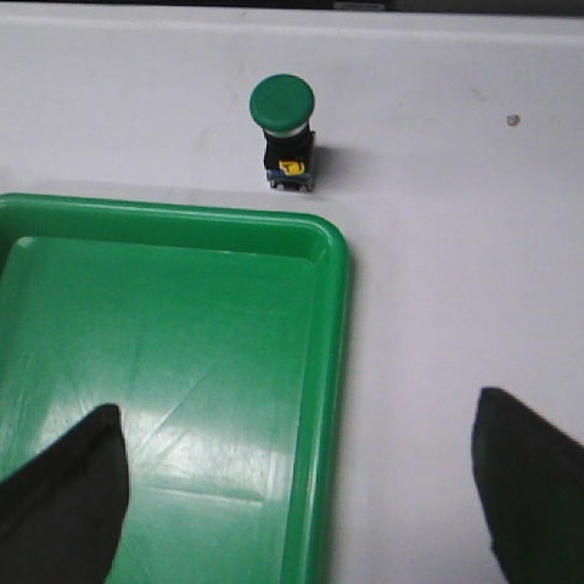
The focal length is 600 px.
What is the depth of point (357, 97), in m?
0.434
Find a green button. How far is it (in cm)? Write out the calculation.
Location: (281, 104)
Opposite edges: (250, 103), (314, 103)
Span in pixels = 314 - 250 = 64 px
Real span ≈ 3.7 cm
Depth = focal length × real span / span in pixels = 600 × 3.7 / 64 = 34.7 cm
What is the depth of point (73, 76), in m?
0.466
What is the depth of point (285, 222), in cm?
37.2
